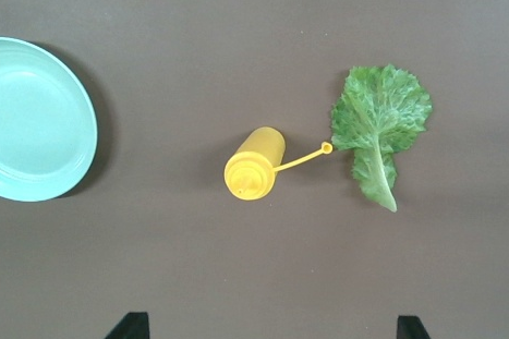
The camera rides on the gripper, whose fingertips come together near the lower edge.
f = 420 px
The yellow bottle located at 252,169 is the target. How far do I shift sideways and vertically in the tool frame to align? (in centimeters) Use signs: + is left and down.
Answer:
(3.4, -3.7)
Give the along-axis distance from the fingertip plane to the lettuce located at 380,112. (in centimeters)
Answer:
34.1
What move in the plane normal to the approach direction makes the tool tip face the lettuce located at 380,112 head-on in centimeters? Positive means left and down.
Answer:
(-10.3, -9.0)
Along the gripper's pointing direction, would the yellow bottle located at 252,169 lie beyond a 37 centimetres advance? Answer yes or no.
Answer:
no
